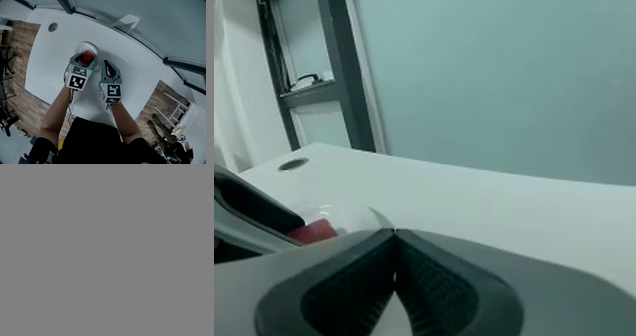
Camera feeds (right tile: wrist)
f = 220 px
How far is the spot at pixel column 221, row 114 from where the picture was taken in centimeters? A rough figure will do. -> 145 centimetres.
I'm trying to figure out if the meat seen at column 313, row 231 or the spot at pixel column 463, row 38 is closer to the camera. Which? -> The meat seen at column 313, row 231.
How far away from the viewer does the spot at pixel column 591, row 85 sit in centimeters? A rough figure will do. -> 44 centimetres.
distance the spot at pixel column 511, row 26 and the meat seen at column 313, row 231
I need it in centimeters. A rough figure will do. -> 60 centimetres.
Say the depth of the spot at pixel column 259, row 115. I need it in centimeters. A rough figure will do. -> 125 centimetres.
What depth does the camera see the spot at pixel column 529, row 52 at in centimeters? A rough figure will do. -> 49 centimetres.
